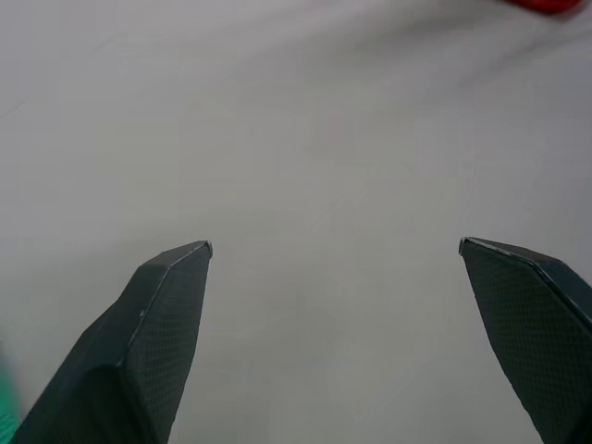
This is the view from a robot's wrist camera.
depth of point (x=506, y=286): 8.0 cm
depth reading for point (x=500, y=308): 8.2 cm
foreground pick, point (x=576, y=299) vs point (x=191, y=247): point (x=576, y=299)
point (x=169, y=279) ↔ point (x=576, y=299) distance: 7.5 cm
